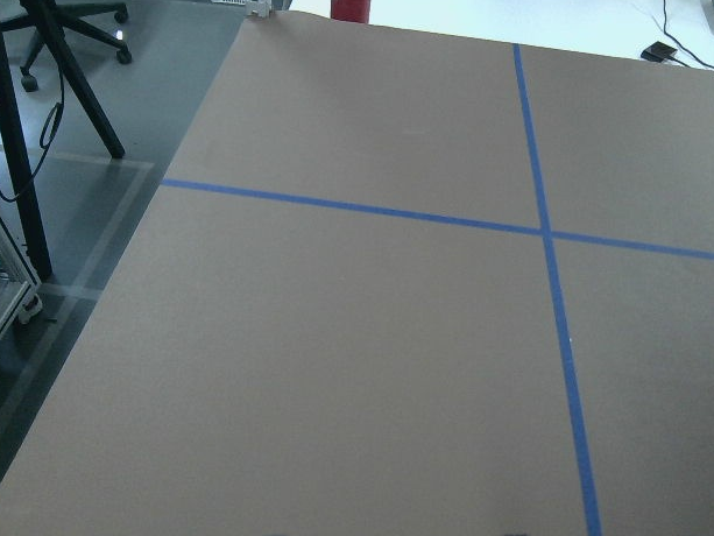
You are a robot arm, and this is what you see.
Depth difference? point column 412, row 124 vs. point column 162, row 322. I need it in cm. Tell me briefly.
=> 20.2 centimetres farther.
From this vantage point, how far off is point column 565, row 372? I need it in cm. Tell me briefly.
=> 45.9 centimetres, roughly.
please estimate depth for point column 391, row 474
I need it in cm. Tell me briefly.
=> I'd estimate 39.4 centimetres.
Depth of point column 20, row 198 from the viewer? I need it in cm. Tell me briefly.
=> I'd say 132.2 centimetres.
